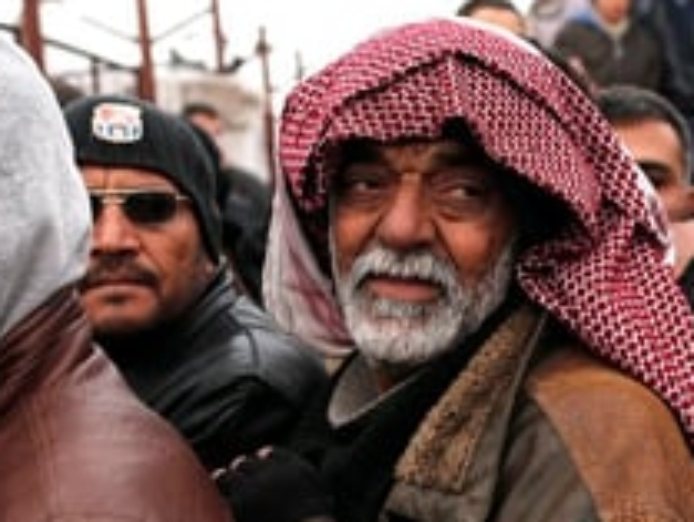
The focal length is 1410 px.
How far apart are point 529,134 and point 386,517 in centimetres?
54

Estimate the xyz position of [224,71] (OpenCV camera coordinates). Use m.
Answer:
(-1.89, -2.96, 22.54)

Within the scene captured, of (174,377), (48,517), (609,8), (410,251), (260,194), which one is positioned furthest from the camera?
(609,8)

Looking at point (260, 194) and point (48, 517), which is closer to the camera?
point (48, 517)

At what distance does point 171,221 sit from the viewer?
3.20 m

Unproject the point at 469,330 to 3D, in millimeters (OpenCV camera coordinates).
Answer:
(167, 94, 1899)

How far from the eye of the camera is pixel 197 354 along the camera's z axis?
9.96ft

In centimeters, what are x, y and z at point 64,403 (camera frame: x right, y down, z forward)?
(-32, 16, 162)

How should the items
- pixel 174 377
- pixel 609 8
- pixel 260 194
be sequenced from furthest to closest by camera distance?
pixel 609 8 > pixel 260 194 > pixel 174 377

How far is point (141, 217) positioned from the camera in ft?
10.5

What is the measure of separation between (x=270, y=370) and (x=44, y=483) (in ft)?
4.17

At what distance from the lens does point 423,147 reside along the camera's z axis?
1.94 metres

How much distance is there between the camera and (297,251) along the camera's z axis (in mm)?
2214

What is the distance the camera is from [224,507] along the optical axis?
1606 mm

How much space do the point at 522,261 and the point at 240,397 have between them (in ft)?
3.12

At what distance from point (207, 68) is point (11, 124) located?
67.9 ft

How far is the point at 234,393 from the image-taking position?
272 centimetres

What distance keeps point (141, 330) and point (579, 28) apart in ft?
17.2

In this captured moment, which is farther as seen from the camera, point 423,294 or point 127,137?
point 127,137

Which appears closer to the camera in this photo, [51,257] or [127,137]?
[51,257]

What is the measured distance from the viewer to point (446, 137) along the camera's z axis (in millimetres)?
1938

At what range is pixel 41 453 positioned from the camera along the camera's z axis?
154 cm

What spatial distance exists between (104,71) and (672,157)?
10197 mm
